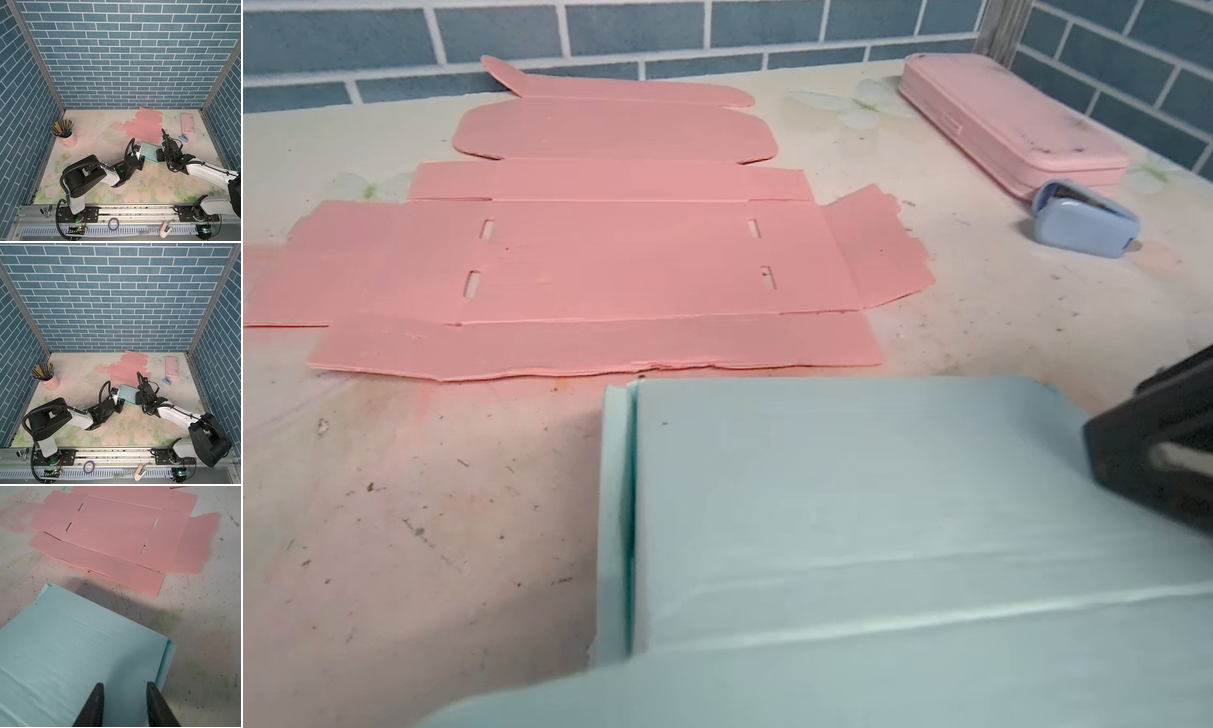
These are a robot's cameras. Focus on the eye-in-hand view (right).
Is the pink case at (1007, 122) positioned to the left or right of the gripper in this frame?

Right, judging by the image.

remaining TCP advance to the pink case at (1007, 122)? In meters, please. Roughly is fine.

0.37 m ahead.

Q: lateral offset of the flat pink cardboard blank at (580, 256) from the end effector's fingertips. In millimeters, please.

Maybe 94 mm left.

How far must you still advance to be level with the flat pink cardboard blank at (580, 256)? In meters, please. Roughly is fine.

About 0.22 m.

